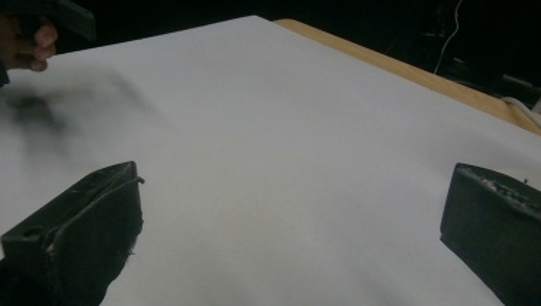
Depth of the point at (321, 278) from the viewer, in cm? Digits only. 21.0
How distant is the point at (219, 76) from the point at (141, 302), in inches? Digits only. 12.4
